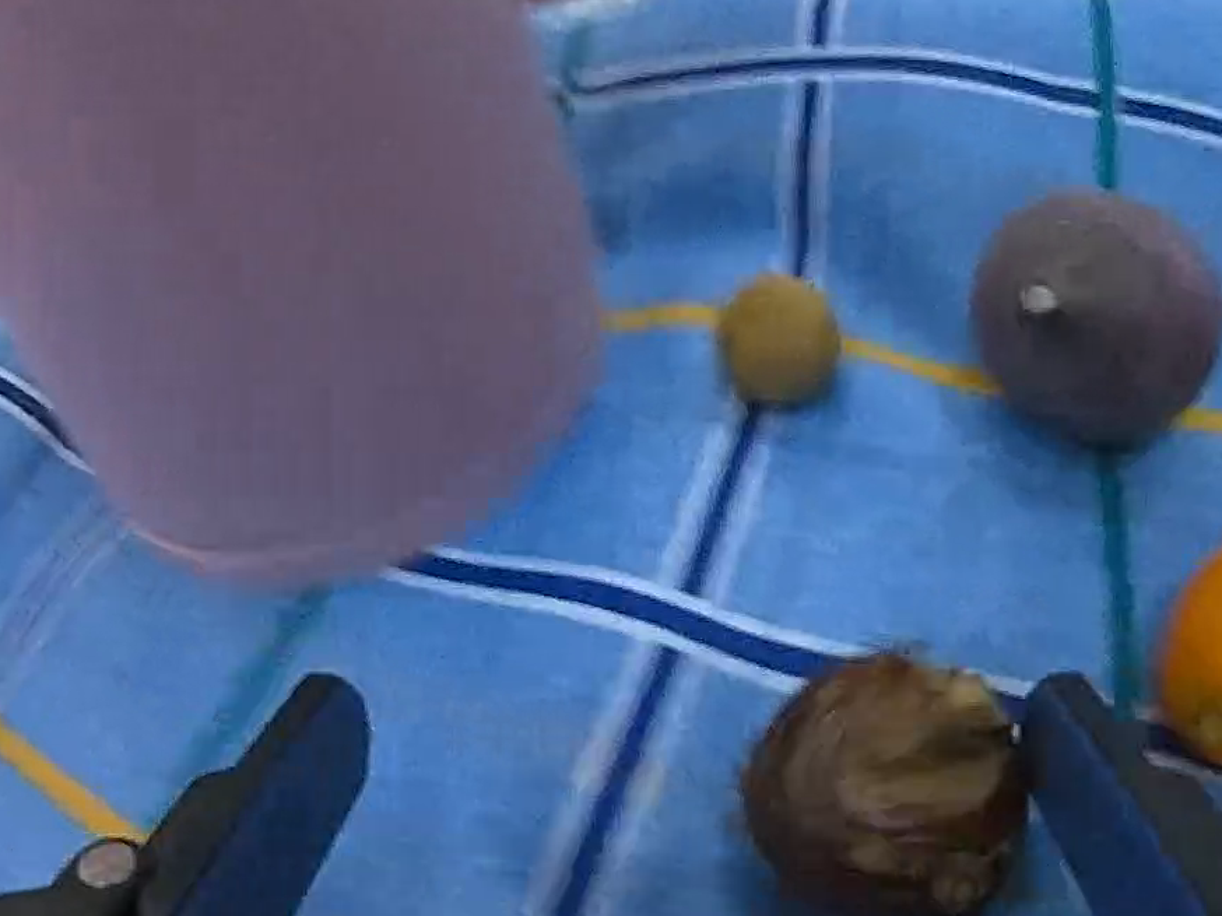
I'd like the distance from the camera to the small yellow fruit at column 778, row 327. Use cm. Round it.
17 centimetres
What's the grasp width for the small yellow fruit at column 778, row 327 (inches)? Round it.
1 inch
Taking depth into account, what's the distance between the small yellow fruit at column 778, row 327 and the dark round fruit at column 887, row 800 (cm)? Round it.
10 centimetres
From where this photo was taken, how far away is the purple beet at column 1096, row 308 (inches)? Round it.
5 inches
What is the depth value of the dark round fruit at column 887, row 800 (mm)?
98 millimetres
